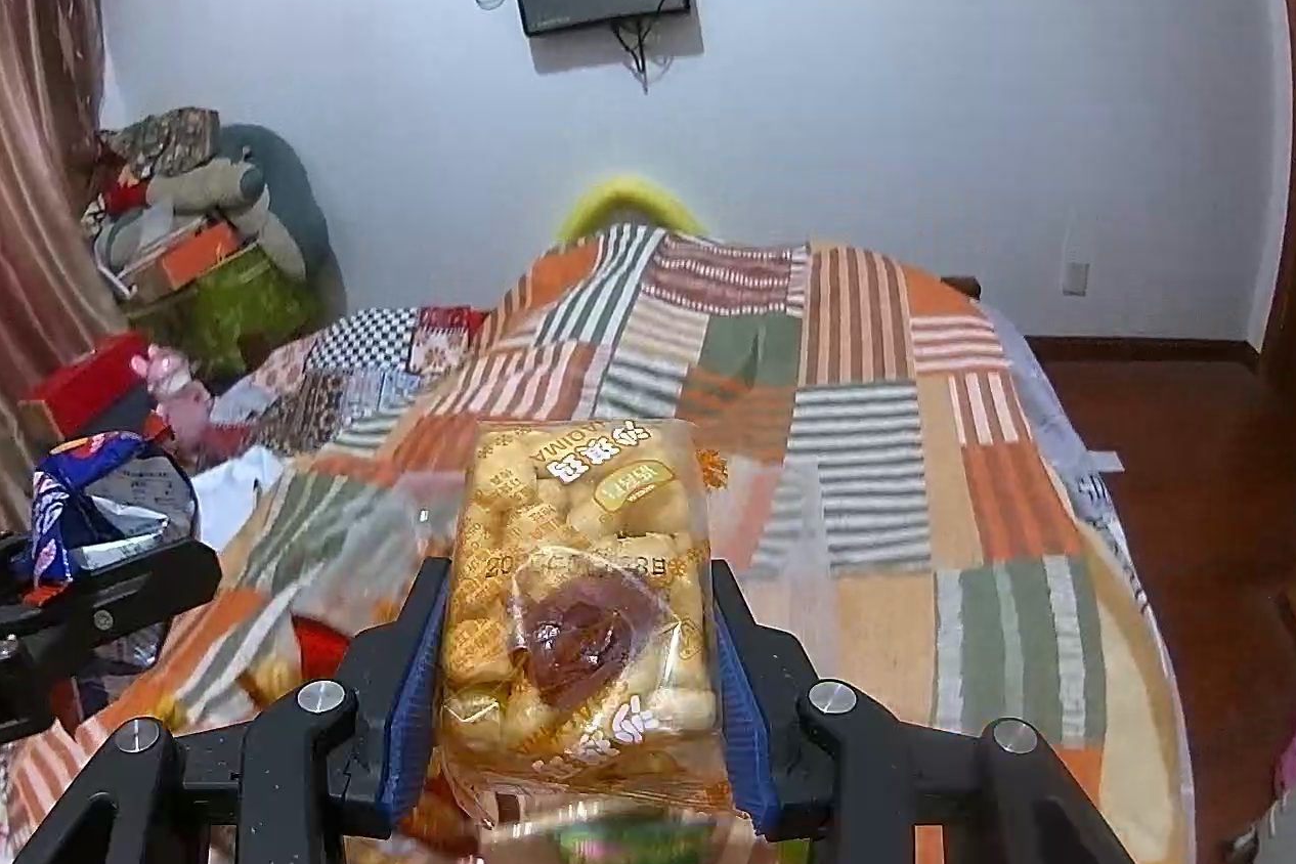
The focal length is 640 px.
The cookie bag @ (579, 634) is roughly 43 mm across.
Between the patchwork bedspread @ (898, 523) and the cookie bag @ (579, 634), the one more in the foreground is the cookie bag.
